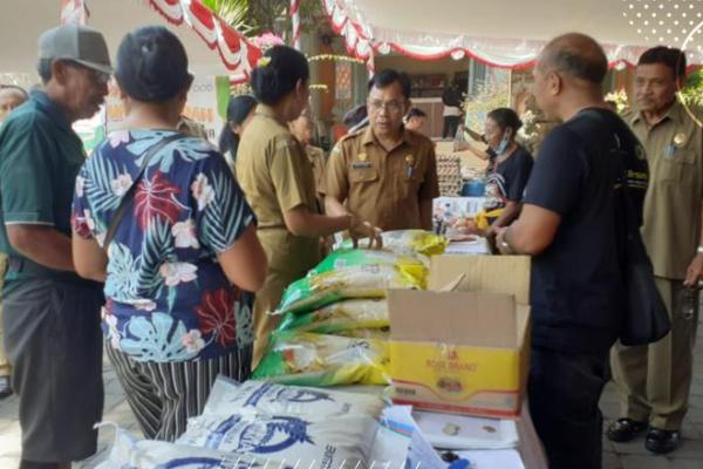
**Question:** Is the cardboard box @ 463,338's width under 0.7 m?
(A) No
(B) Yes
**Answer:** B

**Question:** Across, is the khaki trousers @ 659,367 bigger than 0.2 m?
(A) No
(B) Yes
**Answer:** B

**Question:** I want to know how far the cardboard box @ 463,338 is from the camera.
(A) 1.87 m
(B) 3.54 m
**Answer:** A

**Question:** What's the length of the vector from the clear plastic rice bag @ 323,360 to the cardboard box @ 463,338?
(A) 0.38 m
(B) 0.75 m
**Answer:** A

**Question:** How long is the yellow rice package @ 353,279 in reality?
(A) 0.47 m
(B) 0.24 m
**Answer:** A

